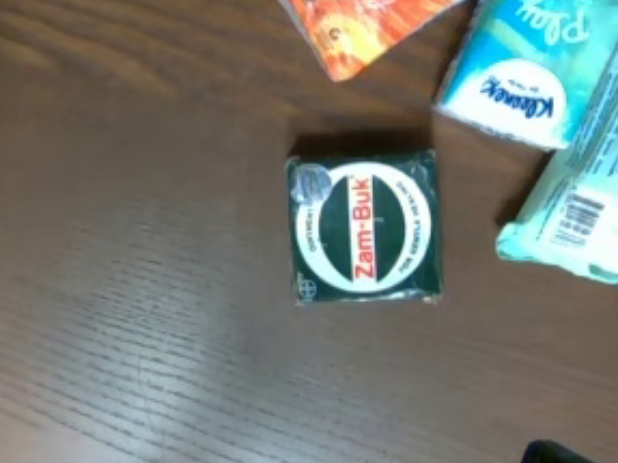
For this image, determine the depth of point (173,119).
A) 13 inches B) 22 inches
A
What's the camera's distance to point (24,87)?
A) 12 inches B) 55 inches C) 34 inches D) 20 inches
A
Depth of point (173,197) from the viewer?
A) 8 inches B) 13 inches
B
What distance is point (414,265) from the camera at?
A) 25 inches B) 12 inches C) 17 inches
B
What is the Euclidean distance between point (604,222) and point (5,272)?
A) 7 inches B) 5 inches C) 10 inches D) 15 inches
C
